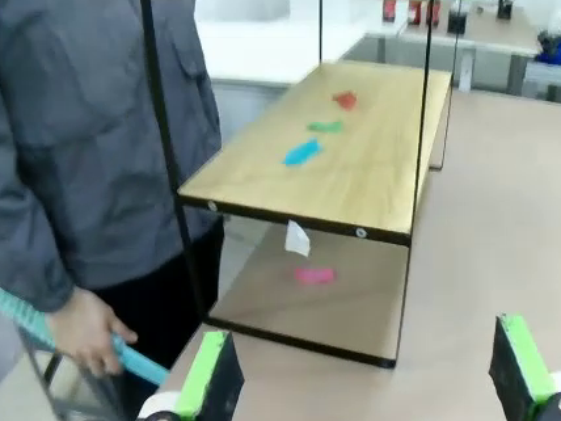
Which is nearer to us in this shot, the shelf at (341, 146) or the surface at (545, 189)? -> the shelf at (341, 146)
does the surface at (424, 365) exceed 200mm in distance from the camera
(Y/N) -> Y
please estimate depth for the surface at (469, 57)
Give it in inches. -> about 77.9in
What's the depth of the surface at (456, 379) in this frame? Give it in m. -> about 0.406m
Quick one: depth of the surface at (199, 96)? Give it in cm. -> about 67.0cm
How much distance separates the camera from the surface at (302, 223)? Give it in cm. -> about 36.9cm
